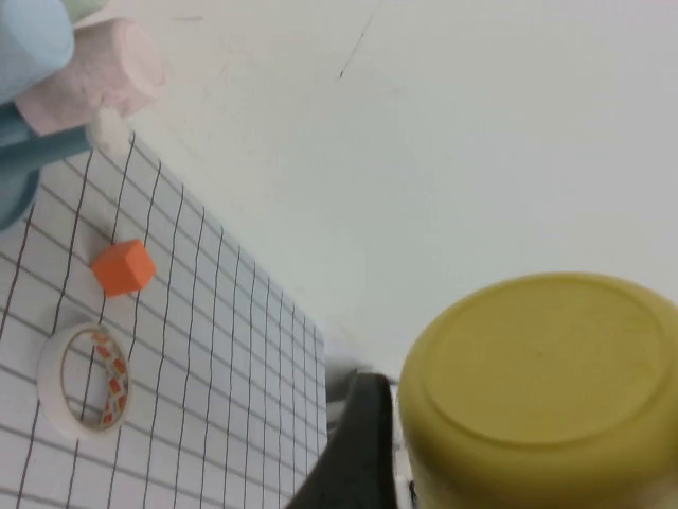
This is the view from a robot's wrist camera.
Point (259,54) or point (590,207): which one is nearer the camera? point (259,54)
Depth check: is point (83,379) in front of point (318,356) from the camera's point of view? (Y/N) Y
Does point (381,325) sit beyond the 2200 mm mark from the camera? (Y/N) N
Tell me how far into the scene point (39,356) sits, measured from the camera. Use mm. approx. 480 mm
How far into the scene is point (123,82), counting from the camera? Use mm. approx. 421 mm
how far away is point (123,82) from point (318,356)
Use mm. approx. 720 mm
Kindly provide the distance between point (381,325) and point (590,207). Use mm. approx. 395 mm
